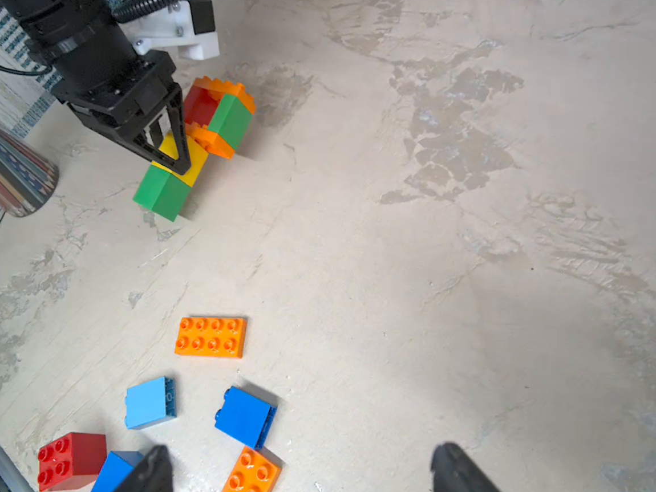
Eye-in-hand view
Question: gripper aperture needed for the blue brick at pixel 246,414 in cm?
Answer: ~4.2 cm

